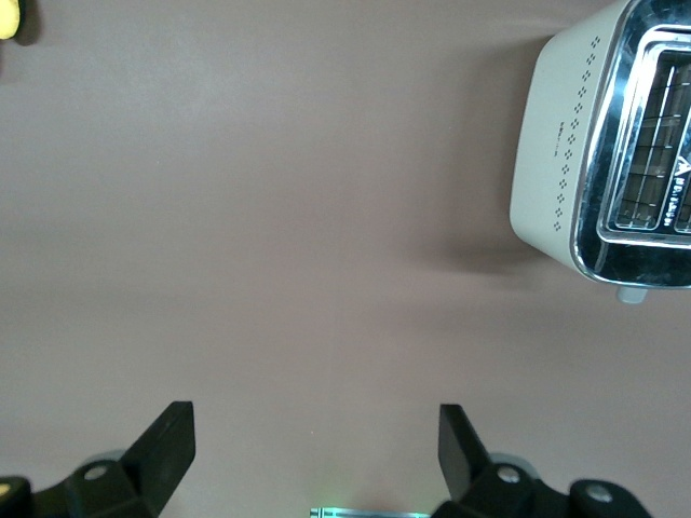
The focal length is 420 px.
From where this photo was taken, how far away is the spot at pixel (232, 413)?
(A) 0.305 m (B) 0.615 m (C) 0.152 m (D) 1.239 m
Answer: (B) 0.615 m
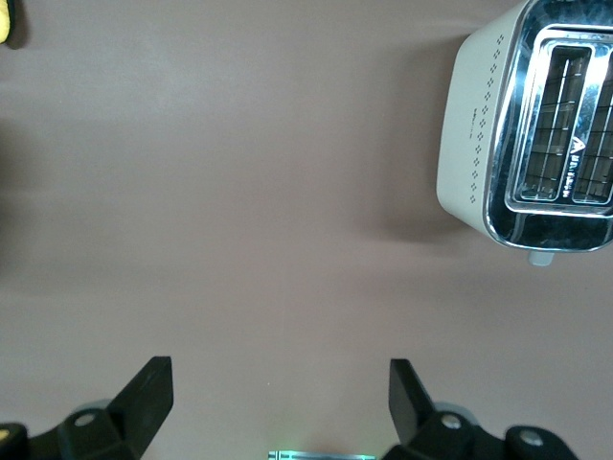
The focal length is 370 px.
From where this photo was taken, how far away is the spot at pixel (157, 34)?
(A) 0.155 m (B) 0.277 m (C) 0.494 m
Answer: (C) 0.494 m
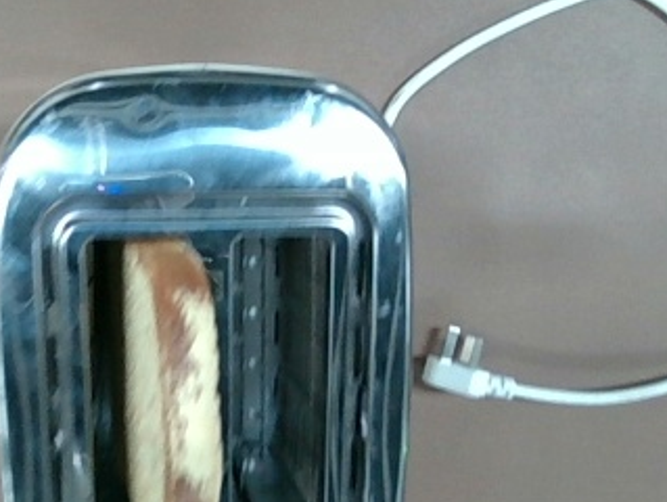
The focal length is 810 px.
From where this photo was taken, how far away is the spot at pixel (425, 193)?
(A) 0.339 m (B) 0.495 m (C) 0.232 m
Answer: (B) 0.495 m
